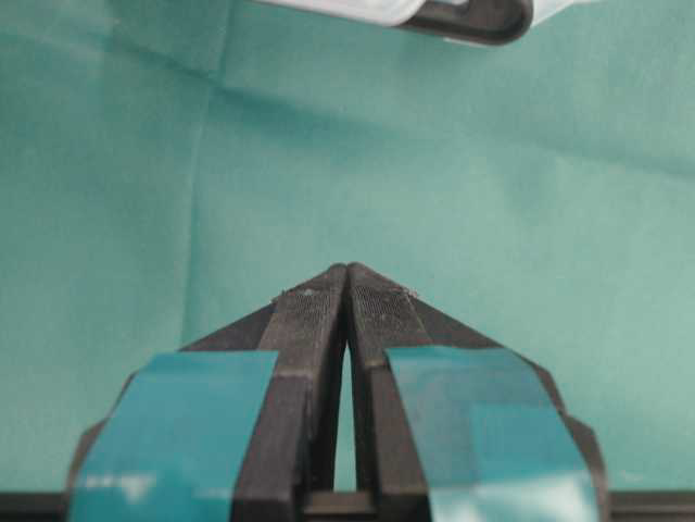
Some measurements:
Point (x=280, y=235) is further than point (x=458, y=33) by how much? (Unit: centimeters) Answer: From the viewpoint, point (x=280, y=235) is farther than point (x=458, y=33) by approximately 10.8 cm.
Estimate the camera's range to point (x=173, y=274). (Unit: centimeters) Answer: From where the picture was taken, point (x=173, y=274) is about 32.0 cm away.
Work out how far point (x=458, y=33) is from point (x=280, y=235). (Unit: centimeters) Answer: The vector from point (x=458, y=33) to point (x=280, y=235) has a length of 13.7 cm.
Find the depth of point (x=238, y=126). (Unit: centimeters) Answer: In camera coordinates, point (x=238, y=126) has a depth of 30.6 cm.
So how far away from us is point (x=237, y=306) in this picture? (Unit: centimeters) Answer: The camera sees point (x=237, y=306) at a depth of 32.1 cm.
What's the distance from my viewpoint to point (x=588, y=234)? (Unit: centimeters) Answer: Seen from the camera, point (x=588, y=234) lies at a depth of 30.6 cm.
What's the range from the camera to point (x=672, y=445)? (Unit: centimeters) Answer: By my estimate, point (x=672, y=445) is 32.3 cm from the camera.
